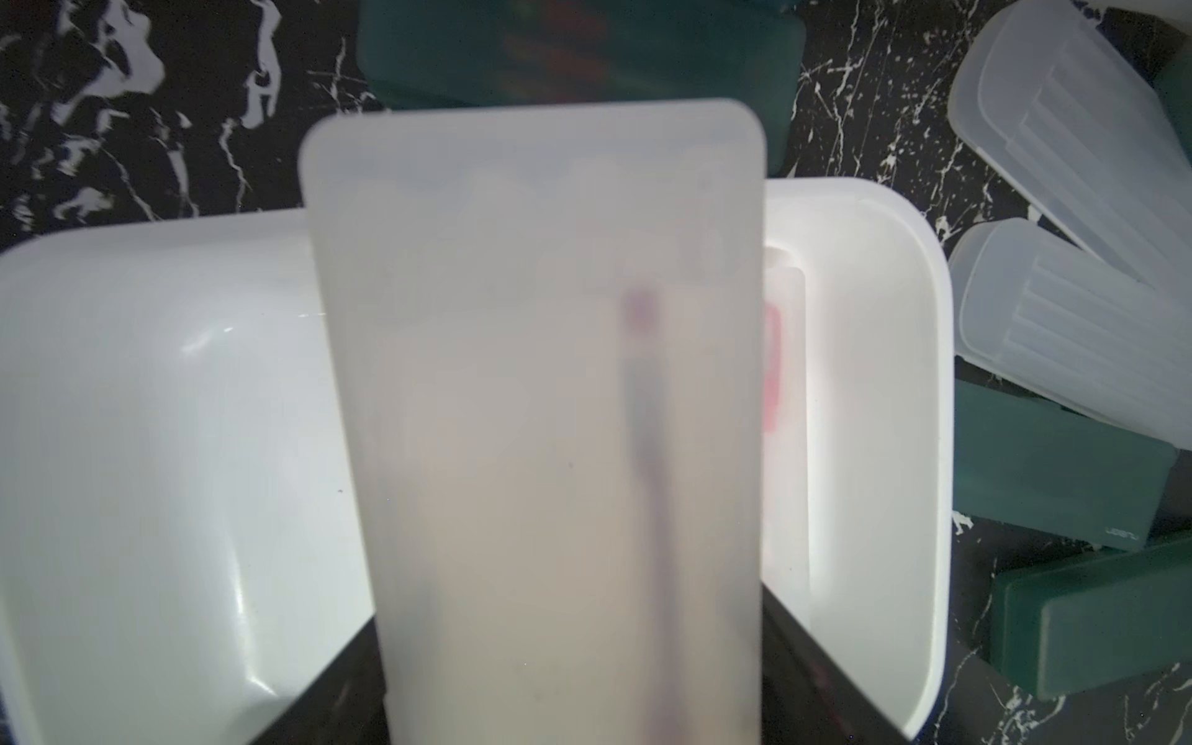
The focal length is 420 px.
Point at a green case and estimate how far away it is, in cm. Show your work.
Location: (1053, 472)
Endpoints: (1041, 529), (1068, 412)
Apparent span = sqrt((1068 - 1041)^2 + (529 - 412)^2) = 120 px
Physical span ≈ 7.4 cm
Distance from the camera = focal length * physical span / apparent span = 420 * 7.4 / 120 = 25.9 cm
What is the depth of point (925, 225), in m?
0.171
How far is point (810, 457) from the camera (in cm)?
22.8
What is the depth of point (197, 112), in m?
0.185
